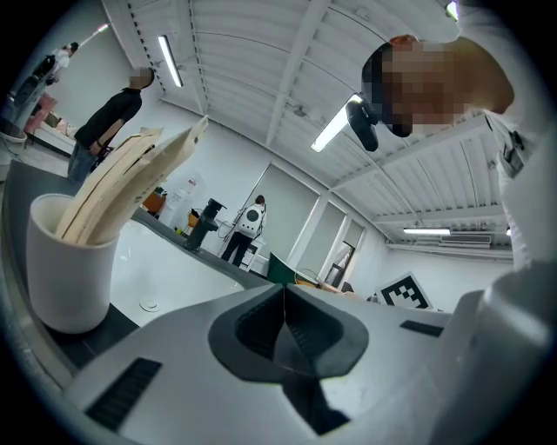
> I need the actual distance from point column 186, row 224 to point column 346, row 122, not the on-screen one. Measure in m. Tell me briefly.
The 3D distance between point column 186, row 224 and point column 346, row 122 comes to 3.357 m.
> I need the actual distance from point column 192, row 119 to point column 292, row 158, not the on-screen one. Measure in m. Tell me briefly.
The 3D distance between point column 192, row 119 and point column 292, row 158 comes to 2.870 m.
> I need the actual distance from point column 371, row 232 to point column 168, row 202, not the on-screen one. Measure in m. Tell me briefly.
The 3D distance between point column 371, row 232 and point column 168, row 202 comes to 5.398 m.
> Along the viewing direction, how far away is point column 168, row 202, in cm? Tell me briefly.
The range from the camera to point column 168, row 202 is 214.2 cm.
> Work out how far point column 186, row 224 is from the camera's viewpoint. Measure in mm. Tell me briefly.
Relative to the camera, point column 186, row 224 sits at a depth of 2487 mm.
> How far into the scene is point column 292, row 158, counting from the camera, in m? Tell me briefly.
Point column 292, row 158 has a depth from the camera of 2.900 m.
